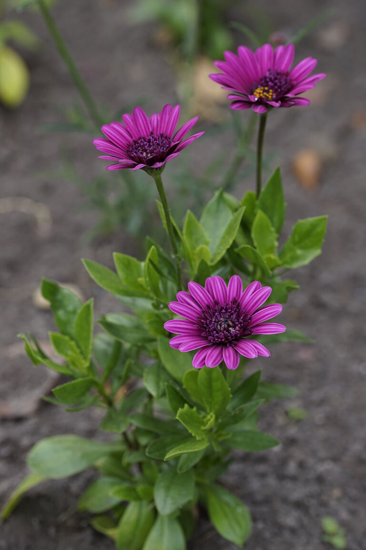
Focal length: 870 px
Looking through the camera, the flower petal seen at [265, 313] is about 377 mm away.
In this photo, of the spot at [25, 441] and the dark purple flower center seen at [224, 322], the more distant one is the spot at [25, 441].
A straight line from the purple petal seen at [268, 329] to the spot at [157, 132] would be 110 mm long.
